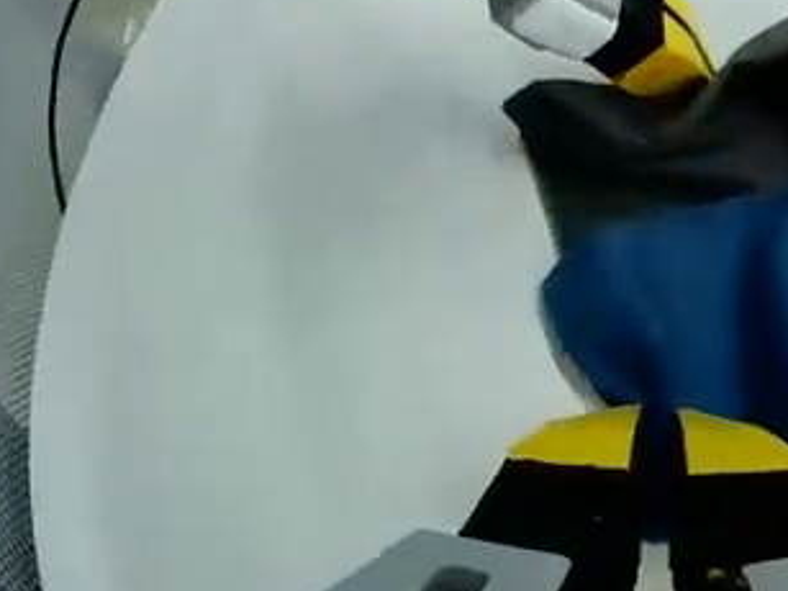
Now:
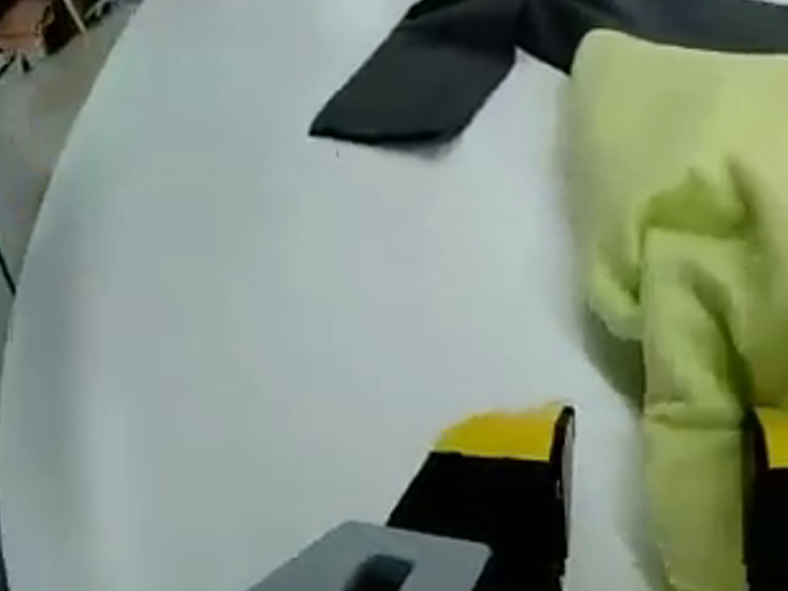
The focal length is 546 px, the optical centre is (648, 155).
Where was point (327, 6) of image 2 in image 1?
out of view
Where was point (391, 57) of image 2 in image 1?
out of view
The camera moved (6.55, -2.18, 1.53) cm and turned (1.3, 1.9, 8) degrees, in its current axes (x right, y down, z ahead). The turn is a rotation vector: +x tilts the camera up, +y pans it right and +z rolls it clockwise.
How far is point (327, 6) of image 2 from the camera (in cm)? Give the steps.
In image 1: out of view, so can't triangulate
Depth by eye ≈ 35.7 cm
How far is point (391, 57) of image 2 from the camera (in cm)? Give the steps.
In image 1: out of view, so can't triangulate
Depth by eye ≈ 26.7 cm
